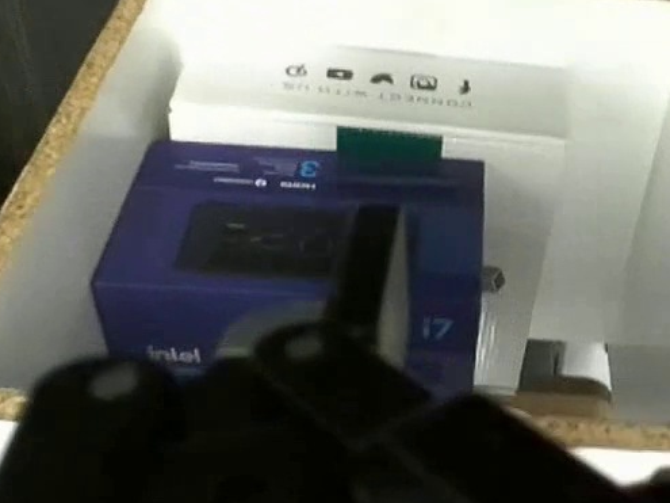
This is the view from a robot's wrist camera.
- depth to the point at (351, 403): 104 millimeters
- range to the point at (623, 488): 81 millimeters
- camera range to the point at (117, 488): 95 millimeters
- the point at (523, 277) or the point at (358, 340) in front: the point at (358, 340)
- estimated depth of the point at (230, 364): 124 millimeters
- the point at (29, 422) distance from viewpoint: 107 millimeters
